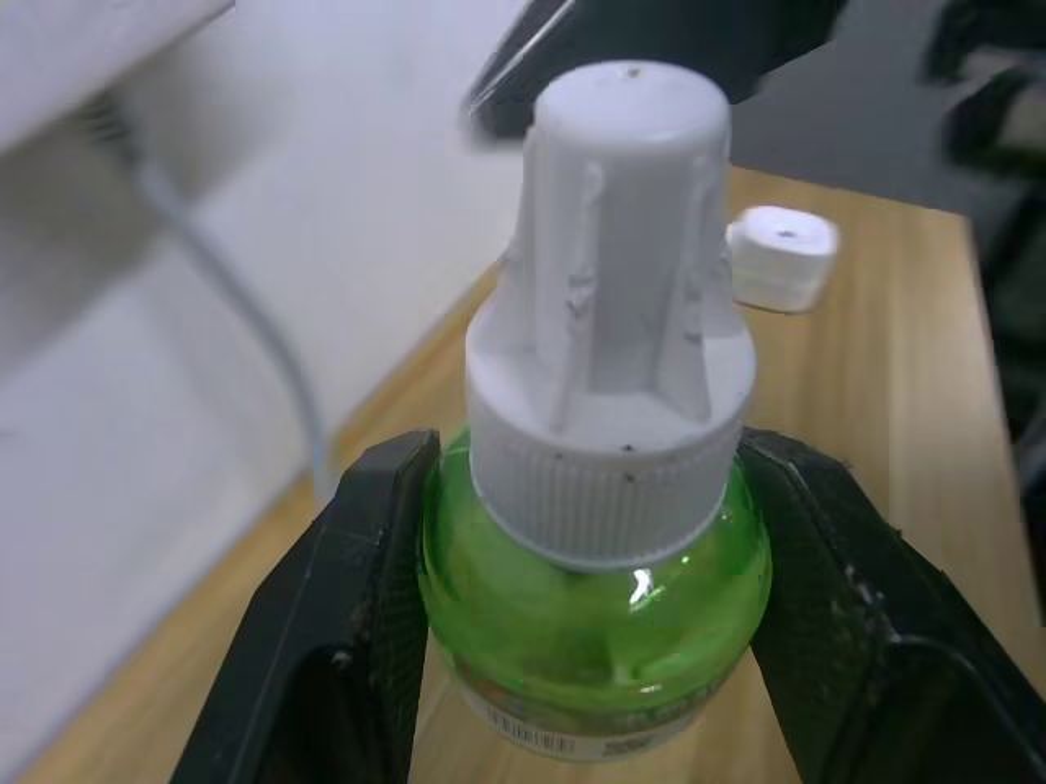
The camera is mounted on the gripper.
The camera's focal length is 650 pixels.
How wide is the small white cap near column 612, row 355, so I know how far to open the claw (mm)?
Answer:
Approx. 25 mm.
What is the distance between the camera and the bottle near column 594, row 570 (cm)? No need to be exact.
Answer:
Approx. 6 cm.
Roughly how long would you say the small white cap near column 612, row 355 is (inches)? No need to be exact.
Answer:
Approx. 2 in.
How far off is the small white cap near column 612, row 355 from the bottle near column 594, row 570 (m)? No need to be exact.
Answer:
Approx. 0.02 m.
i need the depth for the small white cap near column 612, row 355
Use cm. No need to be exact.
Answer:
Approx. 6 cm.
